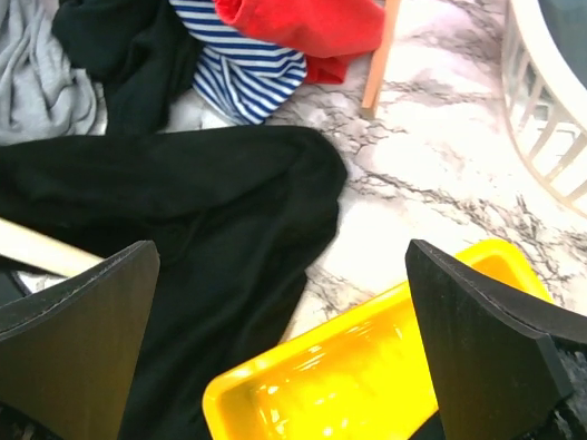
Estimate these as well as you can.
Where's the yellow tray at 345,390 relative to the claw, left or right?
The answer is right.
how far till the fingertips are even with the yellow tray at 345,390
Approx. 2.2 cm.
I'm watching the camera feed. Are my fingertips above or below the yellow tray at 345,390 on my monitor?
The fingertips appear above the yellow tray at 345,390 in the picture.
